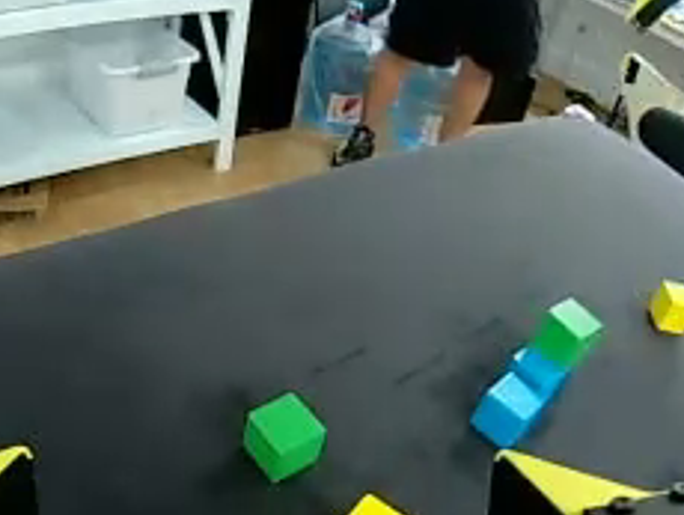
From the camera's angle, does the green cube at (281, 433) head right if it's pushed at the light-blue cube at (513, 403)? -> yes
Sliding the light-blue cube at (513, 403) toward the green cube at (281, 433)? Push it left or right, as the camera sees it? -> left
